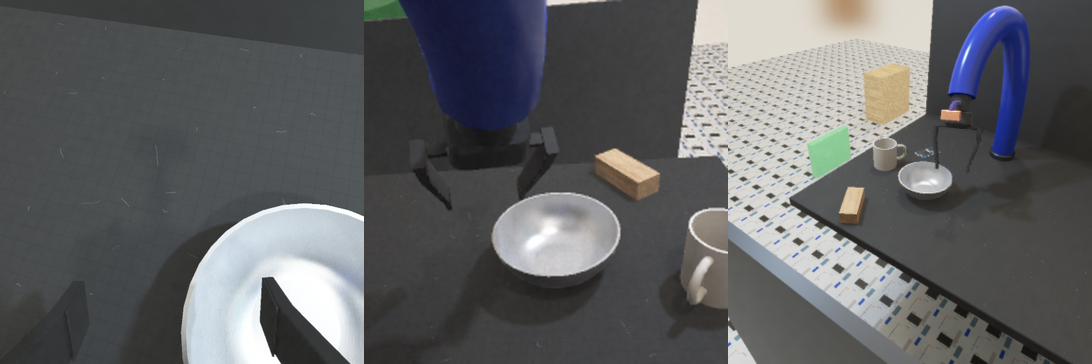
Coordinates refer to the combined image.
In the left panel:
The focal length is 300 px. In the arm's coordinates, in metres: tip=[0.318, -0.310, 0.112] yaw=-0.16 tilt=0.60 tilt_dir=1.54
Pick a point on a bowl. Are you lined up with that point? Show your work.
Bowl: at (302, 268)
Where the gripper would land if lowered straight down: (191, 293)
Gap right in the picture ≈ 0.087 m
Gap up in the picture ≈ 0.017 m
Picture right, in the arm's axes = (cos(yaw), sin(yaw)) = (cos(-0.16), sin(-0.16)) = (0.987, -0.159)
Picture up, in the arm's axes = (-sin(yaw), cos(yaw)) = (0.159, 0.987)
Move = gap right × picture right + gap up × picture up = 0.087 × (0.987, -0.159) + 0.017 × (0.159, 0.987) = (0.089, 0.003) m
Target = tip + move = (0.318, -0.310) + (0.089, 0.003) = (0.407, -0.307) m
Distance to move = √(0.089² + 0.003²) = 0.089 m
Lined up (within 0.02 m)? 0.089 ≥ 0.02, so no
